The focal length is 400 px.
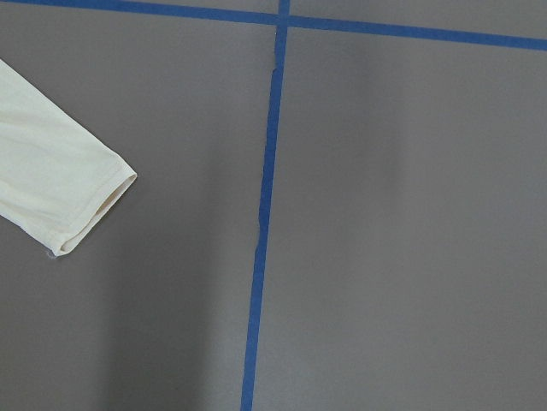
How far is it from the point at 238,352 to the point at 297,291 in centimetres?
7.4

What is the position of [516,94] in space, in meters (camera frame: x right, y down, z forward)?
(0.216, -0.098, 0.351)

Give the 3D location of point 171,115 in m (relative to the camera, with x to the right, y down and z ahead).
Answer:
(-0.091, -0.079, 0.350)

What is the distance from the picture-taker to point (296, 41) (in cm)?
35.2

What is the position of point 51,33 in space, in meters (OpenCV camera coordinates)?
(-0.199, -0.152, 0.352)

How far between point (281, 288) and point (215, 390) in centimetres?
10.5

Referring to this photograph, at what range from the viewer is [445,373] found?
34.6cm

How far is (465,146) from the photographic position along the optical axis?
350 mm

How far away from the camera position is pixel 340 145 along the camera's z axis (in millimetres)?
350

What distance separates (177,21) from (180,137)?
10.3cm

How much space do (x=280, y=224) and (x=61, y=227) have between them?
7.47 inches

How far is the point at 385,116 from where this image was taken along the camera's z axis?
1.149 ft

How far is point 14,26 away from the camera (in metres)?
0.352

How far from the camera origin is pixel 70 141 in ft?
1.141

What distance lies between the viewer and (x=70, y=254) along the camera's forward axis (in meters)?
0.347

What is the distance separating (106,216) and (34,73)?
0.143 metres

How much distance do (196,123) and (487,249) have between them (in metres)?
0.280

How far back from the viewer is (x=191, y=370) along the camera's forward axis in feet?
1.132
